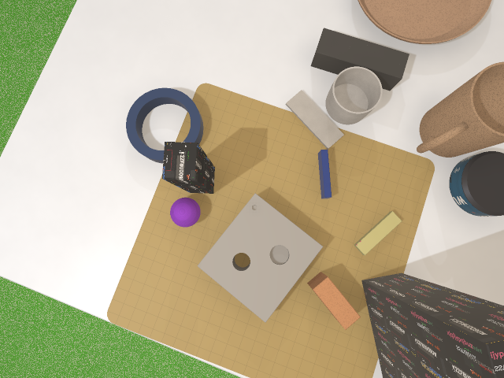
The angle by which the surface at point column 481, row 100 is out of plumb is 2 deg.
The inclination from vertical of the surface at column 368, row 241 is 89 deg.
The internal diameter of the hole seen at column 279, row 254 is 1 in.
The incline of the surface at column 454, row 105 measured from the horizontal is 88 deg.
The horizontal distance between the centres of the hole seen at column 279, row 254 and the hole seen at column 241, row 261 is 2 in.
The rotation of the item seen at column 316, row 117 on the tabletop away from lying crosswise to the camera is 49 deg.
